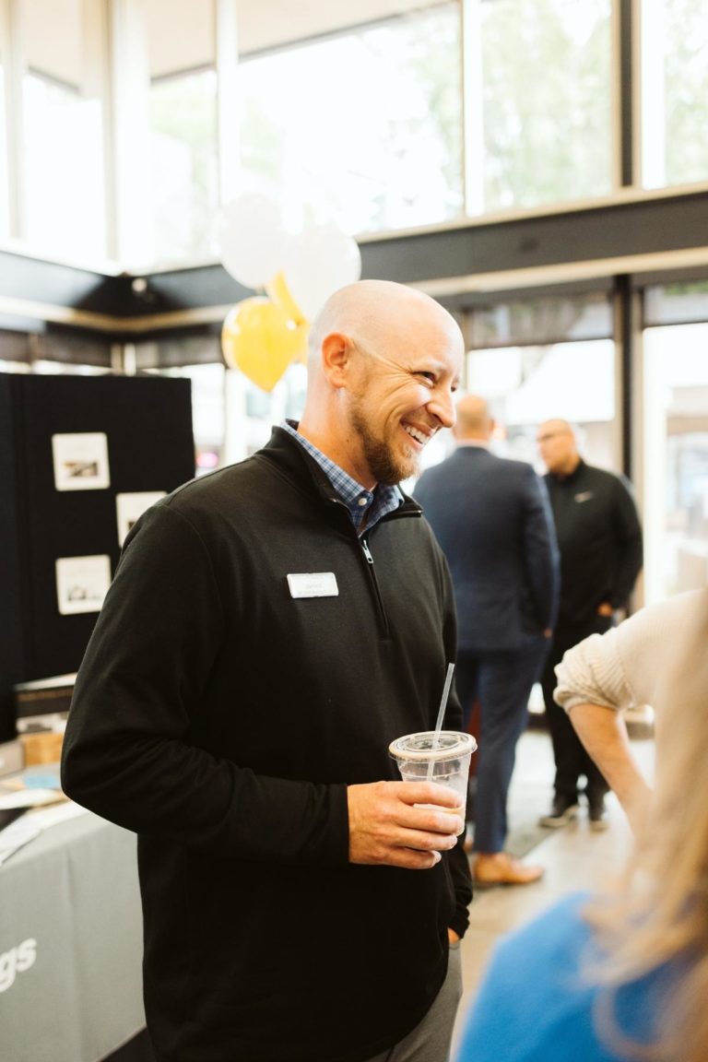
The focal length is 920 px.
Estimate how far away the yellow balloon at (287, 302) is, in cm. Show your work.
Edges: (275, 275), (299, 324)
True size ~ 29.3 cm
Size in pixels = sqrt((299 - 275)**2 + (324 - 275)**2) = 55 px
Distance = focal length * true size / size in pixels = 920 * 29.3 / 55 = 490.1 cm
